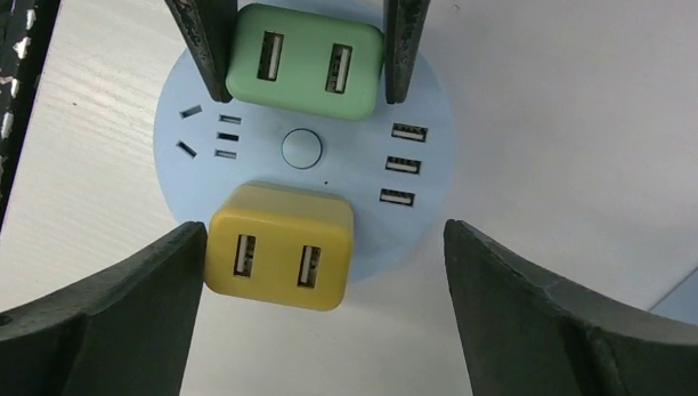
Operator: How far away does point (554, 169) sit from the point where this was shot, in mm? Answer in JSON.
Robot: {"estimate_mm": 205}
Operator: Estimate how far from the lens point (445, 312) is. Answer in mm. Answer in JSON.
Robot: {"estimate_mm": 220}
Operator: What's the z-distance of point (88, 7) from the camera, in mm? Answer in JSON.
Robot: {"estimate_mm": 191}
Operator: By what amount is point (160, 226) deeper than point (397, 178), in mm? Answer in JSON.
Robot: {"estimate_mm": 34}
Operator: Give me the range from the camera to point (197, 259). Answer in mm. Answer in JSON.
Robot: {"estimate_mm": 140}
